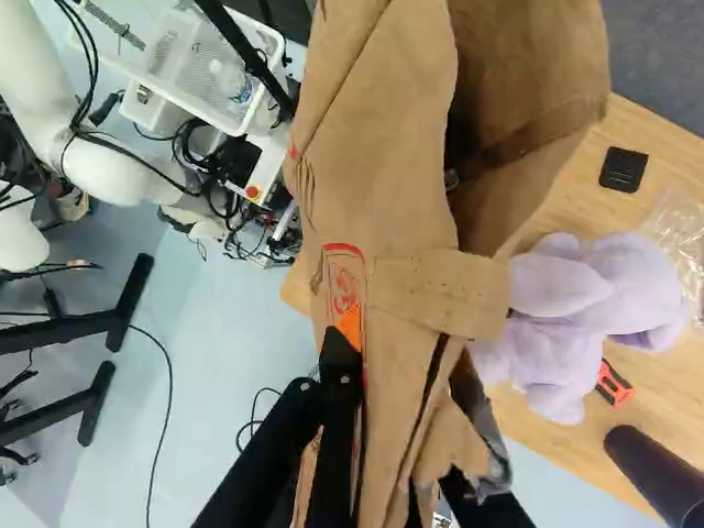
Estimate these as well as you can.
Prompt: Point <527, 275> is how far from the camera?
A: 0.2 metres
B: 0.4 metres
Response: B

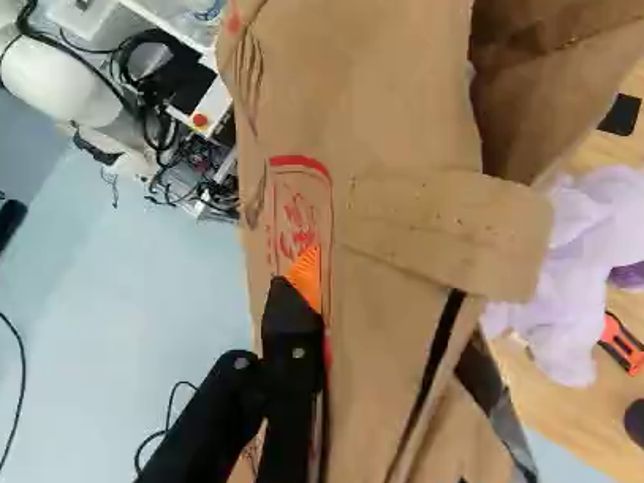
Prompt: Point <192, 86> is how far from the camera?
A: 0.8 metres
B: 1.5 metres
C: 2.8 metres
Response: A

